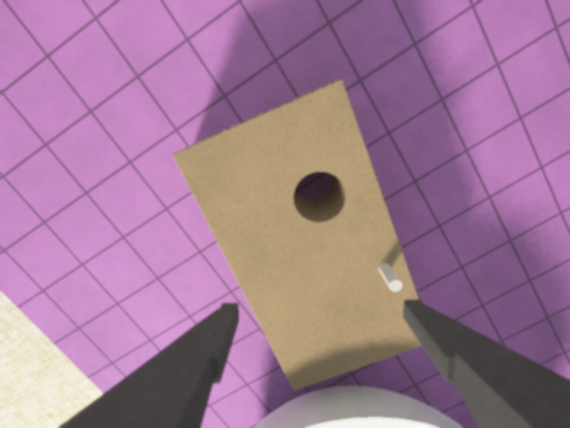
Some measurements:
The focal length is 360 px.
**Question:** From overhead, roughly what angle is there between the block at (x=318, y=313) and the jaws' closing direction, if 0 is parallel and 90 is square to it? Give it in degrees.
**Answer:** 69

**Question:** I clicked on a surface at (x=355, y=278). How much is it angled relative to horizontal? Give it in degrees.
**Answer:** 0

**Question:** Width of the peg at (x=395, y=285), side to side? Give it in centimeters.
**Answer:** 0.6

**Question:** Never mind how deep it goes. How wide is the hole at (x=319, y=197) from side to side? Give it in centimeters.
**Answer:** 2.7

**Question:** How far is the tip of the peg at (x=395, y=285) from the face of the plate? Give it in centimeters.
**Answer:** 2.0

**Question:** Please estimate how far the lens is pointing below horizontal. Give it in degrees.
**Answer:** 73

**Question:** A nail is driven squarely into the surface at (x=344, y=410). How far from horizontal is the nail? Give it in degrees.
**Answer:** 10

